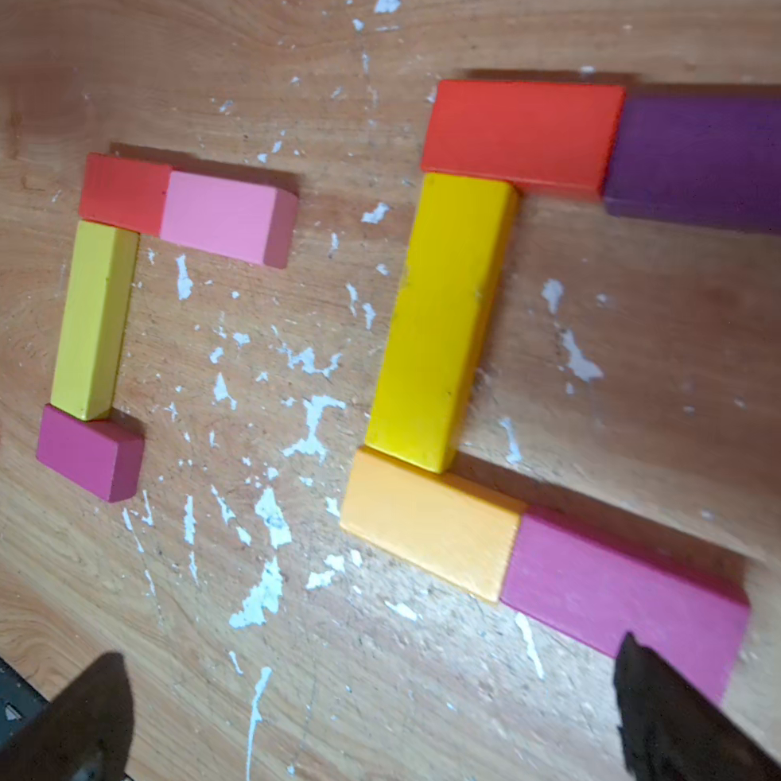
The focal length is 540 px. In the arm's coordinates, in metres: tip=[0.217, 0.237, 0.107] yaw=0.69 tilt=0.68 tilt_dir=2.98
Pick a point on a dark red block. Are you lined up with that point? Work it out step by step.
Dark red block: at (122, 198)
Spot straight below the gripper: (500, 558)
Error right in the image ≈ -0.175 m
Error up in the image ≈ 0.132 m
Image right, in the arm's axes = (cos(yaw), sin(yaw)) = (cos(0.69), sin(0.69)) = (0.771, 0.637)
Image up, in the arm's axes = (-sin(yaw), cos(yaw)) = (-0.637, 0.771)
Move = error right · image right + error up · image up = -0.175 · (0.771, 0.637) + 0.132 · (-0.637, 0.771) = (-0.219, -0.010) m
Target = tip + move = (0.217, 0.237) + (-0.219, -0.010) = (-0.002, 0.227) m
Length of the move = √((-0.219)² + (-0.010)²) = 0.219 m
Lined up (within 0.02 m)? 0.219 ≥ 0.02, so no
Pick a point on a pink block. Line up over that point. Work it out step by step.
Pink block: at (584, 579)
Spot straight below the gripper: (500, 558)
Error right in the image ≈ 0.025 m
Error up in the image ≈ -0.003 m
Image right, in the arm's axes = (cos(yaw), sin(yaw)) = (cos(0.69), sin(0.69)) = (0.771, 0.637)
Image up, in the arm's axes = (-sin(yaw), cos(yaw)) = (-0.637, 0.771)
Move = error right · image right + error up · image up = 0.025 · (0.771, 0.637) + (-0.003) · (-0.637, 0.771) = (0.021, 0.014) m
Target = tip + move = (0.217, 0.237) + (0.021, 0.014) = (0.238, 0.251) m
Length of the move = √(0.021² + 0.014²) = 0.025 m
Lined up to begin with (within 0.02 m)? 0.025 ≥ 0.02, so no
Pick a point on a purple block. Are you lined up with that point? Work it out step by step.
Purple block: at (759, 165)
Spot straight below the gripper: (500, 558)
Error right in the image ≈ 0.068 m
Error up in the image ≈ 0.102 m
Image right, in the arm's axes = (cos(yaw), sin(yaw)) = (cos(0.69), sin(0.69)) = (0.771, 0.637)
Image up, in the arm's axes = (-sin(yaw), cos(yaw)) = (-0.637, 0.771)
Move = error right · image right + error up · image up = 0.068 · (0.771, 0.637) + 0.102 · (-0.637, 0.771) = (-0.013, 0.122) m
Target = tip + move = (0.217, 0.237) + (-0.013, 0.122) = (0.204, 0.359) m
Length of the move = √((-0.013)² + 0.122²) = 0.123 m
Lined up (within 0.02 m)? 0.123 ≥ 0.02, so no
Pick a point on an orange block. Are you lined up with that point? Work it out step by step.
Orange block: at (520, 132)
Spot straight below the gripper: (500, 558)
Error right in the image ≈ 0.007 m
Error up in the image ≈ 0.123 m
Image right, in the arm's axes = (cos(yaw), sin(yaw)) = (cos(0.69), sin(0.69)) = (0.771, 0.637)
Image up, in the arm's axes = (-sin(yaw), cos(yaw)) = (-0.637, 0.771)
Move = error right · image right + error up · image up = 0.007 · (0.771, 0.637) + 0.123 · (-0.637, 0.771) = (-0.073, 0.099) m
Target = tip + move = (0.217, 0.237) + (-0.073, 0.099) = (0.144, 0.336) m
Length of the move = √((-0.073)² + 0.099²) = 0.123 m
Lined up (within 0.02 m)? 0.123 ≥ 0.02, so no
